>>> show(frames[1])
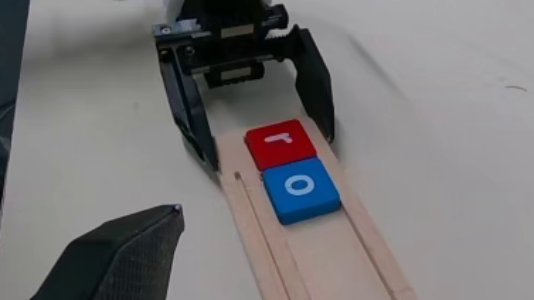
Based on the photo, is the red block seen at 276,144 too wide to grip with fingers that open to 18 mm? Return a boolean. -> True
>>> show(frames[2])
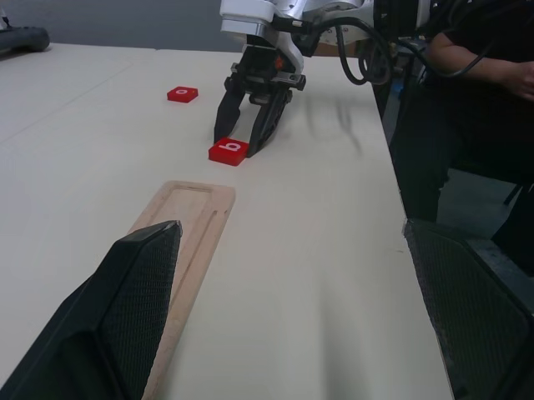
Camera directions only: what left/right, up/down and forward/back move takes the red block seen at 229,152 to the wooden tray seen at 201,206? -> 14 mm left, 49 mm down, 55 mm back
